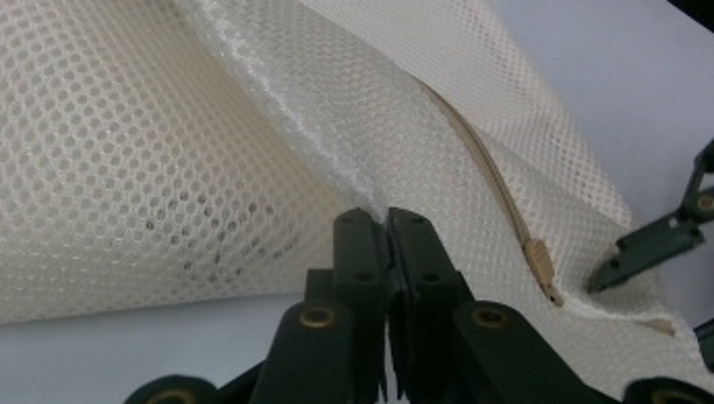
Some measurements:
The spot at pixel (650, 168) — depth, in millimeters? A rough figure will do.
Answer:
263 mm
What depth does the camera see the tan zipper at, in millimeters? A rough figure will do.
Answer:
175 mm
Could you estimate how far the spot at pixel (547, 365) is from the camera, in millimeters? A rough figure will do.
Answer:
61 mm
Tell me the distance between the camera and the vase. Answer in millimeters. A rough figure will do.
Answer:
This photo doesn't show any vase.
